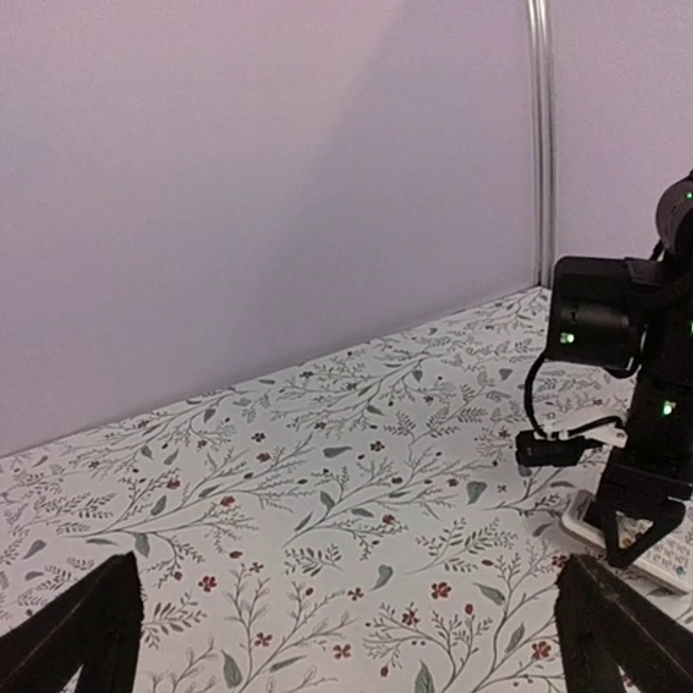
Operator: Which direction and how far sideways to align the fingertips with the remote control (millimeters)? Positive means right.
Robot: 254
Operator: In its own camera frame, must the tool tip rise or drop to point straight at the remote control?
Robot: down
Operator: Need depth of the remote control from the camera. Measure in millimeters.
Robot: 313
